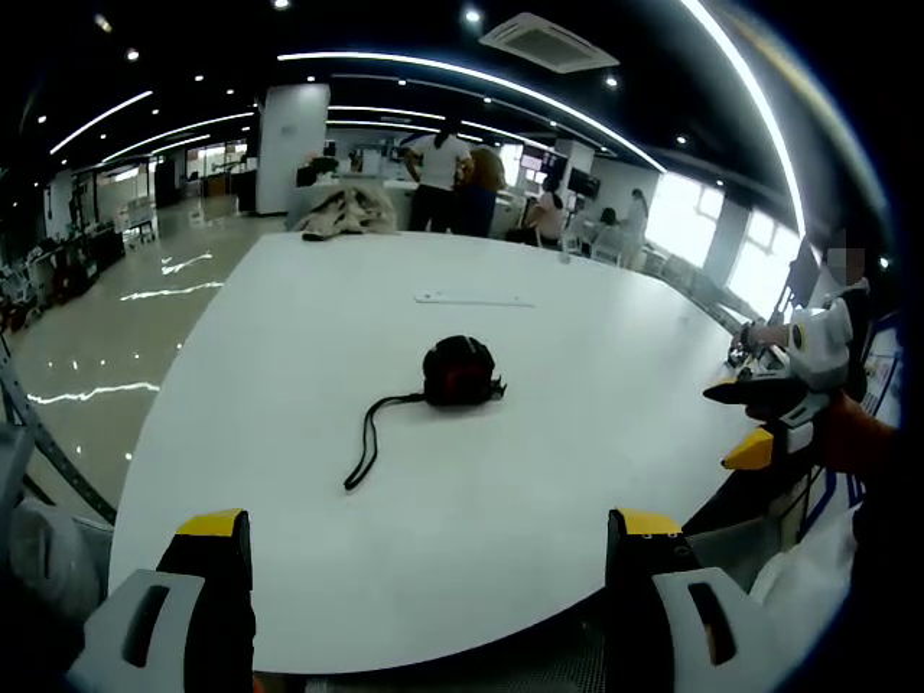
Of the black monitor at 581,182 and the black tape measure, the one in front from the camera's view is the black tape measure.
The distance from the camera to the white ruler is 65 cm.
